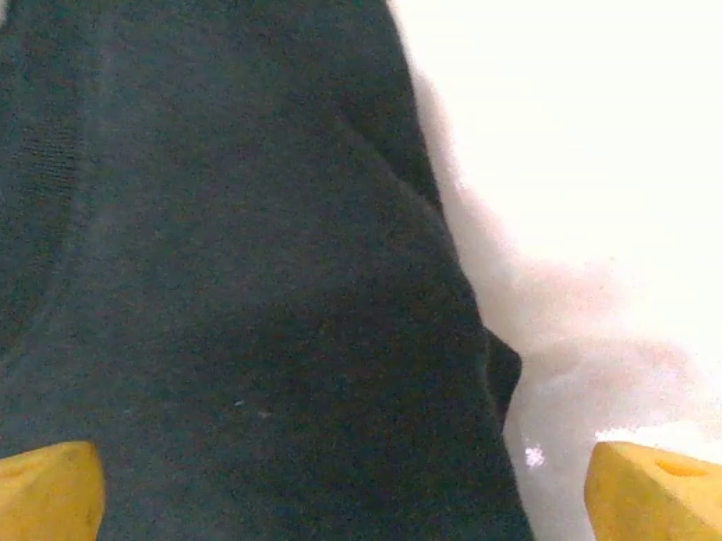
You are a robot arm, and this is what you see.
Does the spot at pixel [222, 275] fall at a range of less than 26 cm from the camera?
Yes.
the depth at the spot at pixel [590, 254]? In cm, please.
The camera is 12.7 cm from the spot at pixel [590, 254].
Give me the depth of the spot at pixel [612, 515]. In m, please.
Estimated at 0.089 m.
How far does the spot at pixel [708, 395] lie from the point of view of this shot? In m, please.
0.126 m.
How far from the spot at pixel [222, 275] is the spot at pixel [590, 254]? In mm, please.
~86 mm
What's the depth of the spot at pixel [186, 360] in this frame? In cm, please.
The camera is 13.6 cm from the spot at pixel [186, 360].
